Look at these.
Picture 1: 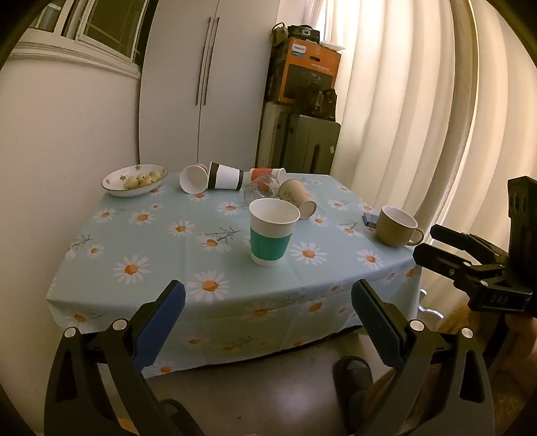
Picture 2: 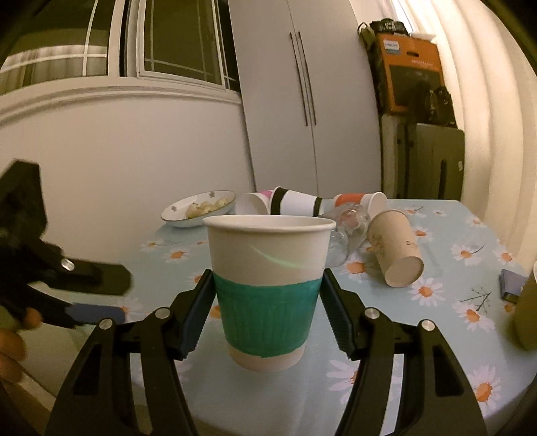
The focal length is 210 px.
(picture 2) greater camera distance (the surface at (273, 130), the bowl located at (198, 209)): surface at (273, 130)
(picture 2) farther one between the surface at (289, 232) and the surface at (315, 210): surface at (315, 210)
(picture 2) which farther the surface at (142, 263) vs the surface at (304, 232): surface at (142, 263)
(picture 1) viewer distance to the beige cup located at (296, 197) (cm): 45.8
